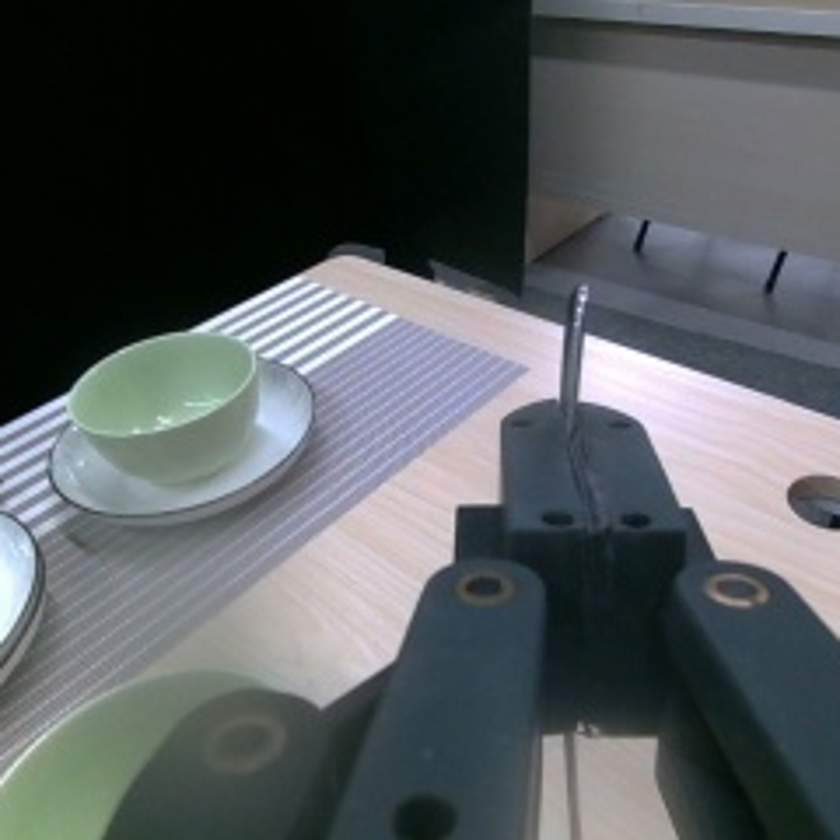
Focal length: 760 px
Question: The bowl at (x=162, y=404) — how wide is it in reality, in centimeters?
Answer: 12 cm

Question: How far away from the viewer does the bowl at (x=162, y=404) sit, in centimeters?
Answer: 55 cm

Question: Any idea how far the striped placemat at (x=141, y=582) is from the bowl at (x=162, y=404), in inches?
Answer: 6 in

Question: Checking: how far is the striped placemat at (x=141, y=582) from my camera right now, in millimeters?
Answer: 460 mm

